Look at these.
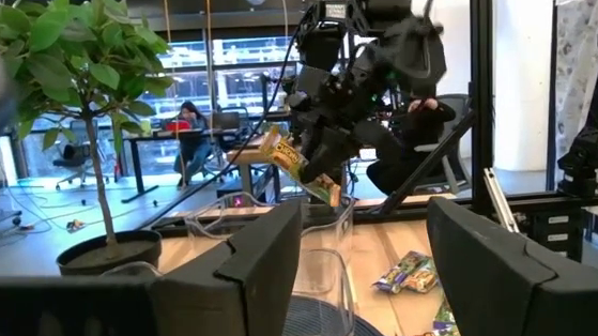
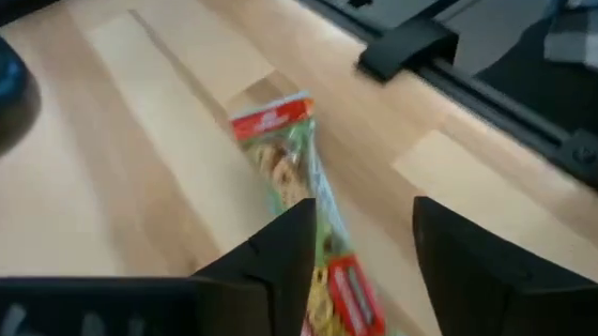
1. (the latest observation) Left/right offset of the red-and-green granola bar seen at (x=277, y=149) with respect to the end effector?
Left: 1.5in
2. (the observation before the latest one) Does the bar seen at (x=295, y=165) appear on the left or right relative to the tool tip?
Left
